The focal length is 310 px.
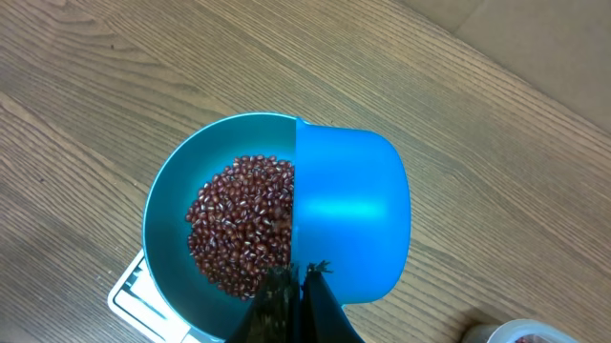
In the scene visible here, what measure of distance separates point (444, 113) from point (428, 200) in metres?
0.11

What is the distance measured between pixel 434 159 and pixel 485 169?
63mm

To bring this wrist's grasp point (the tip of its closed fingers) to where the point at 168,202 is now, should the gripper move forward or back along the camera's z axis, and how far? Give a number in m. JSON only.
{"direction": "forward", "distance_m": 0.145}

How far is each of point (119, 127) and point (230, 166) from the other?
0.14 meters

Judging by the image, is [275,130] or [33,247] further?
[33,247]

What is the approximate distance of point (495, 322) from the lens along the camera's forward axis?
32.6cm

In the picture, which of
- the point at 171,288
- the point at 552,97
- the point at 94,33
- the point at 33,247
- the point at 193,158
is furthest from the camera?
the point at 552,97

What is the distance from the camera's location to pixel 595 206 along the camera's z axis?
1.207ft

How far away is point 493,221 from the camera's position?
350mm

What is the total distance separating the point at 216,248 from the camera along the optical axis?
0.847ft

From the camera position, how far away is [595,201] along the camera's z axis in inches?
14.55

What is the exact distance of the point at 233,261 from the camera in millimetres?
258

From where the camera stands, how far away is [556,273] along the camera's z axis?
13.56 inches

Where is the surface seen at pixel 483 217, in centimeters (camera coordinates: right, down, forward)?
(20.5, 5.4, 35.0)

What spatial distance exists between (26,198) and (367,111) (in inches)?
14.42

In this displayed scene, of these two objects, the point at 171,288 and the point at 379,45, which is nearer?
the point at 171,288

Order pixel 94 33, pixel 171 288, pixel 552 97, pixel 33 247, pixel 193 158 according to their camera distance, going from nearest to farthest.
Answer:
pixel 171 288 → pixel 193 158 → pixel 33 247 → pixel 94 33 → pixel 552 97

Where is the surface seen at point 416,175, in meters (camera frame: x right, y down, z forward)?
(0.129, 0.006, 0.352)

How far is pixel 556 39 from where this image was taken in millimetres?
338

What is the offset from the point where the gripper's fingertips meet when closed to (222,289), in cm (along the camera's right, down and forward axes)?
(-6.6, 6.4, 16.1)

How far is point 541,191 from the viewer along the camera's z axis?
36.5 centimetres

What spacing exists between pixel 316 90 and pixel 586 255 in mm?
365

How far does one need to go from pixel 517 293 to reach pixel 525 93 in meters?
0.24

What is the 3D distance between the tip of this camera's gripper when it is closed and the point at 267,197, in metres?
0.18

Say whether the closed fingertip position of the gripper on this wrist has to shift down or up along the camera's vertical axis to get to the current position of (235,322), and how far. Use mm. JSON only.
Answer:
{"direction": "down", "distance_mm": 77}

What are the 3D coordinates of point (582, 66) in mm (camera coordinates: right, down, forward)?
(315, -117, 346)

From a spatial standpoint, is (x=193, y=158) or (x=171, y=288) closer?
(x=171, y=288)
